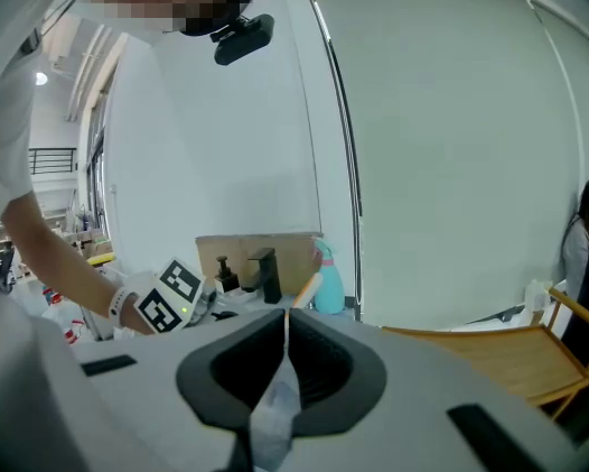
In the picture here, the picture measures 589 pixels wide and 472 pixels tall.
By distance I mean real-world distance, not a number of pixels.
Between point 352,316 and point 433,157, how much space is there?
0.64 m

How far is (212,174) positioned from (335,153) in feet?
1.67

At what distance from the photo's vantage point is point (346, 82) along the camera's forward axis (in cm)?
52.7

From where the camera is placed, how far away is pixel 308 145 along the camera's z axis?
49.6cm

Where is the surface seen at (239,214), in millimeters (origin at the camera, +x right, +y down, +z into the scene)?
(-217, -83, 639)

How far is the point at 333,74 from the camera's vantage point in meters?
0.42

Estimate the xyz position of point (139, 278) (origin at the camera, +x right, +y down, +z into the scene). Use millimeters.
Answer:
(-1074, 306, 912)

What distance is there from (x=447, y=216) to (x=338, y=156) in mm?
498

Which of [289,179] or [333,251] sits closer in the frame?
[333,251]

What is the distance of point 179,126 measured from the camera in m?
0.68

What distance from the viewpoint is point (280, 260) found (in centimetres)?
57.6

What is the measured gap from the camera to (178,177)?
73.3 cm

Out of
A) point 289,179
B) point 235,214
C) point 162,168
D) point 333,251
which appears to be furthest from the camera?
point 162,168

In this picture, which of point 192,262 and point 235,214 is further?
point 192,262

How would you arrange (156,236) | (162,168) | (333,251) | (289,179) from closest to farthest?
(333,251) < (289,179) < (162,168) < (156,236)

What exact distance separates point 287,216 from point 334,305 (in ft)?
1.04

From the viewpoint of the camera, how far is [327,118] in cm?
44.1

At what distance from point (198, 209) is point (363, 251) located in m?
0.75

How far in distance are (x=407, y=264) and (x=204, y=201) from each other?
2.972ft

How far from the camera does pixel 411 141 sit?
51.5 centimetres

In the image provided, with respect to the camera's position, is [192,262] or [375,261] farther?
[192,262]

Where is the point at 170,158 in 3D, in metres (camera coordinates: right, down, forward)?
(-0.666, -0.411, 0.736)

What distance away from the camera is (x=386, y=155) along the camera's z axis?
55.4 centimetres
